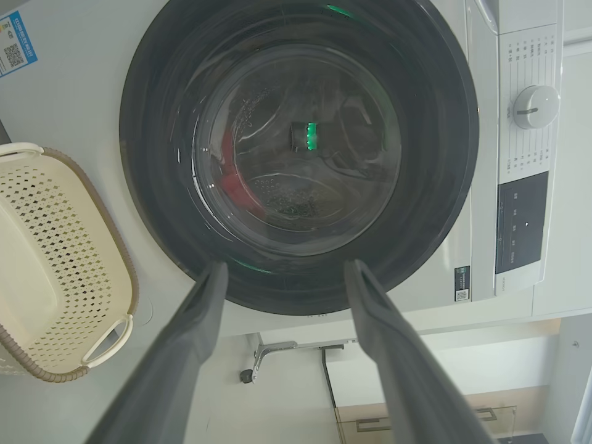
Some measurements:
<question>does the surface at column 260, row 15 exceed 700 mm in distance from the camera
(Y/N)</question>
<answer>N</answer>
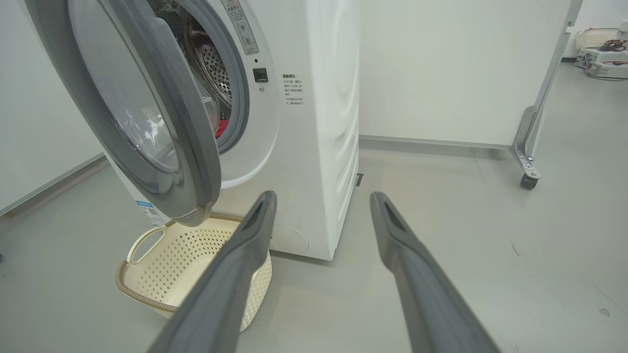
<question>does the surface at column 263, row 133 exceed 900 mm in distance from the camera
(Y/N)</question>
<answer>N</answer>
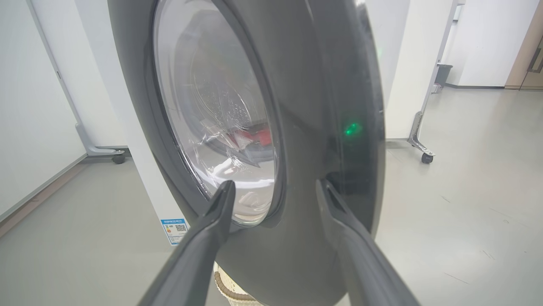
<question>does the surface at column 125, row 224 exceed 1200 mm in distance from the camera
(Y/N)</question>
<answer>N</answer>
